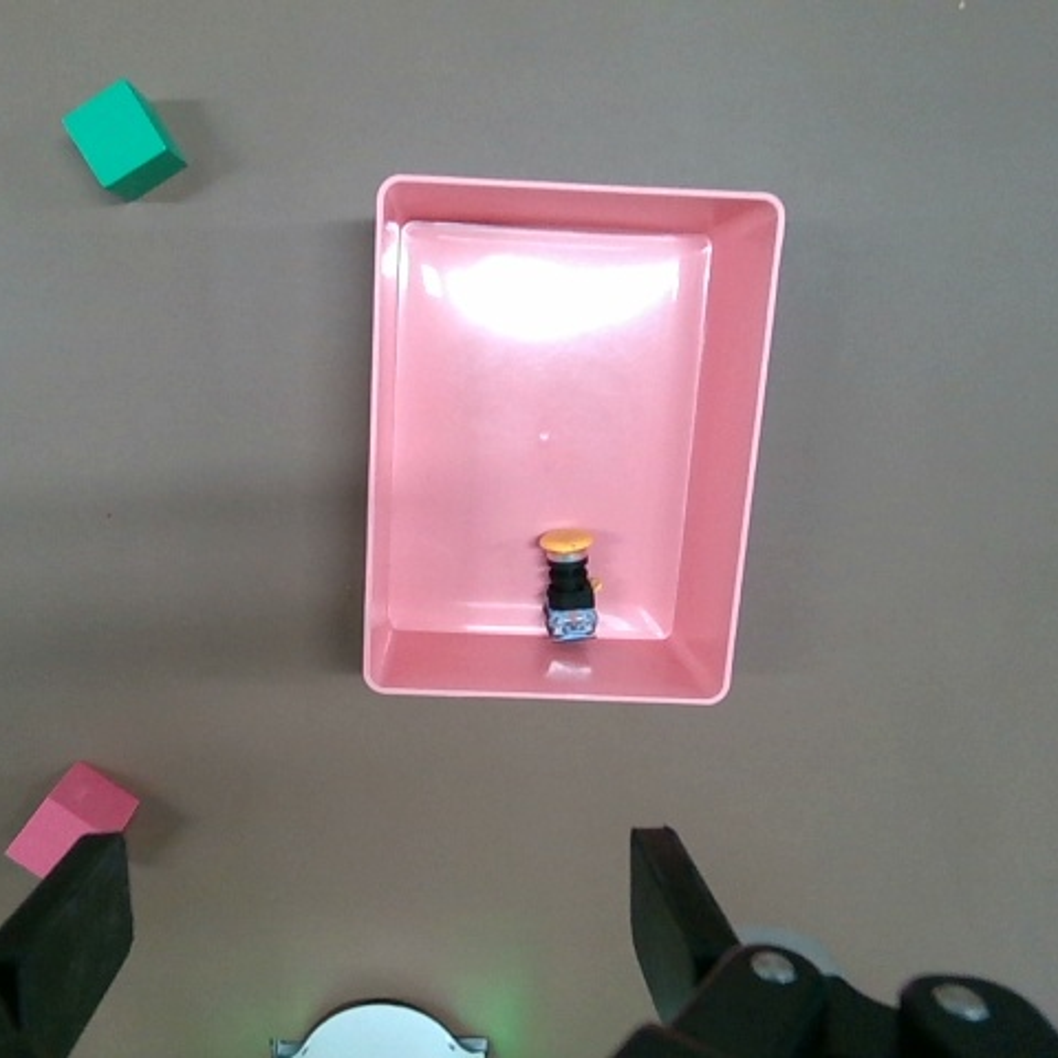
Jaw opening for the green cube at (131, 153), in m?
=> 0.053 m, roughly.
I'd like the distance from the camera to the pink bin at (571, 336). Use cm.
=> I'd say 61.1 cm.
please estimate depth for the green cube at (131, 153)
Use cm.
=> Roughly 53.6 cm.
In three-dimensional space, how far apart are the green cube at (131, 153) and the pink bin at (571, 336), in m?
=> Around 0.316 m.
